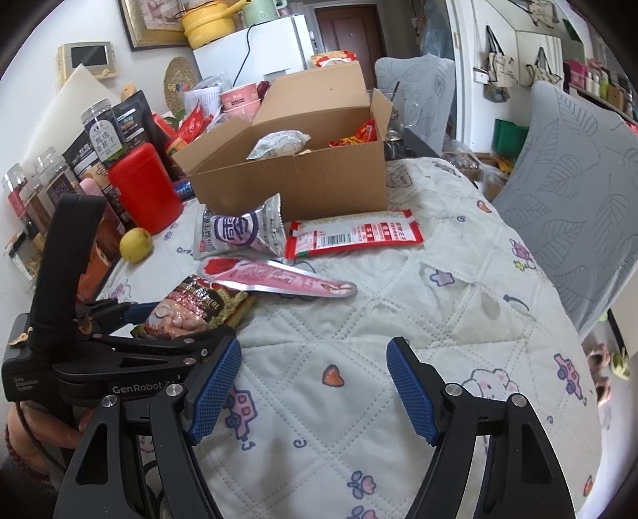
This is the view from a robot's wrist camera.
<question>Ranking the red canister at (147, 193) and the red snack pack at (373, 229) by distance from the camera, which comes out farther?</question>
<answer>The red canister.</answer>
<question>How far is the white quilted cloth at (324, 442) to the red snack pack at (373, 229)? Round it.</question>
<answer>Around 19 cm.</answer>
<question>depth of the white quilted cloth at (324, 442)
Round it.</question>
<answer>About 13 cm.</answer>
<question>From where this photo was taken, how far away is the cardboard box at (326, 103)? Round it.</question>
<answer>Roughly 38 cm from the viewpoint.</answer>
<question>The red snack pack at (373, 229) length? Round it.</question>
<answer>Estimated 14 cm.</answer>
